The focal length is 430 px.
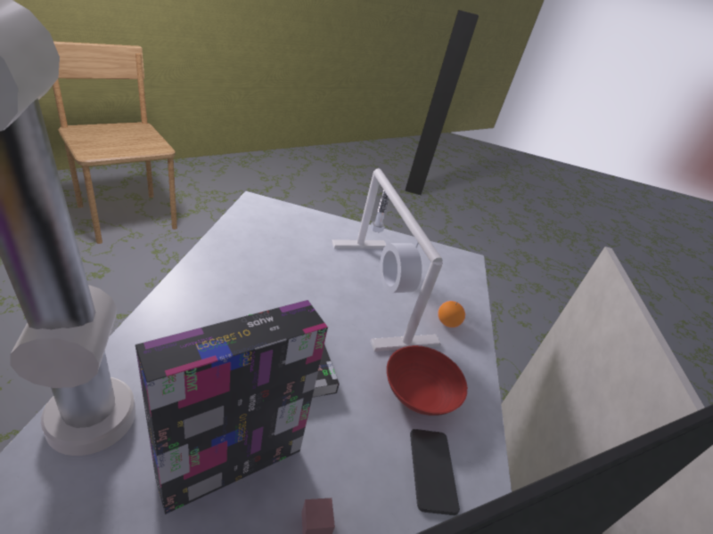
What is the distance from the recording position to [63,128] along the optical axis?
213.9cm

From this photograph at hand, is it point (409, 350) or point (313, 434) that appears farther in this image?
point (409, 350)

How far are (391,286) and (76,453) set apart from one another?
60.6 cm

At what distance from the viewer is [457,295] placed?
1.14 metres

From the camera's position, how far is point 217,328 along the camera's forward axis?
0.50 meters

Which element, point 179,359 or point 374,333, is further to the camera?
point 374,333

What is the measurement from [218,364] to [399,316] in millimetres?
614

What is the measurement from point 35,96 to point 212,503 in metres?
0.55

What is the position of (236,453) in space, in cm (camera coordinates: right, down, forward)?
(-16.8, 26.2, 60.2)

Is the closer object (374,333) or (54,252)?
(54,252)

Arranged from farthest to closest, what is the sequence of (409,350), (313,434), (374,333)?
(374,333)
(409,350)
(313,434)

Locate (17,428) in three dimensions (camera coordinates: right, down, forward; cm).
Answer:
(-110.7, 52.8, 140.2)

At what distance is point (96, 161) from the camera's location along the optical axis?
1.96 meters

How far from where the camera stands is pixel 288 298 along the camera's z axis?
100.0 cm

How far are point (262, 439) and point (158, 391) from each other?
22.3 cm

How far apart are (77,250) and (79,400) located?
23.7 centimetres

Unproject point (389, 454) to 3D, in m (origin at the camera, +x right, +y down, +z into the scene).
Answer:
(0.056, 0.322, 0.737)

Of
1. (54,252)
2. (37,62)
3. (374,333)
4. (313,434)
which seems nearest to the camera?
(37,62)

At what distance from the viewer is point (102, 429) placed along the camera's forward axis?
638 mm

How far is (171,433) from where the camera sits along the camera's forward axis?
0.50 metres

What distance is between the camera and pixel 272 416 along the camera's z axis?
0.59 metres

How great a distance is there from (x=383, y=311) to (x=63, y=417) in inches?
25.50

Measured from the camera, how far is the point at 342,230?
1.29 metres
